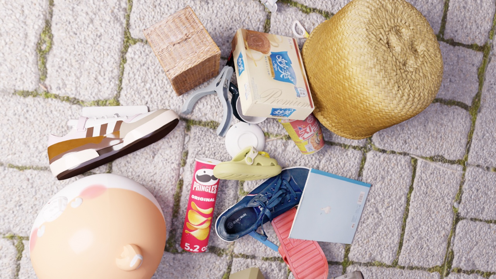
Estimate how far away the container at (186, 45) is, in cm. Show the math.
Edges: (168, 16), (203, 82)
Real span across the line of sight ≈ 16.2 cm
Span in the image = √((203 − 168)² + (82 − 16)²) = 75 px
Focal length ≈ 360 px
Distance from the camera = focal length × real span / span in the image = 360 × 16.2 / 75 = 77.8 cm
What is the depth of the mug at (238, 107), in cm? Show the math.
Edges: (229, 84), (264, 120)
Real span across the line of sight ≈ 12.1 cm
Span in the image = √((264 − 229)² + (120 − 84)²) = 50 px
Distance from the camera = focal length × real span / span in the image = 360 × 12.1 / 50 = 87.1 cm
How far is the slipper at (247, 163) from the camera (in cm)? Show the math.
Edges: (213, 168), (281, 168)
Real span across the line of sight ≈ 16.5 cm
Span in the image = 281 − 213 = 68 px
Distance from the camera = focal length × real span / span in the image = 360 × 16.5 / 68 = 87.4 cm
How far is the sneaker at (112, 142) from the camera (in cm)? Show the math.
Edges: (49, 167), (176, 113)
Real span across the line of sight ≈ 31.1 cm
Span in the image = √((176 − 49)² + (167 − 113)²) = 138 px
Distance from the camera = focal length × real span / span in the image = 360 × 31.1 / 138 = 81.1 cm
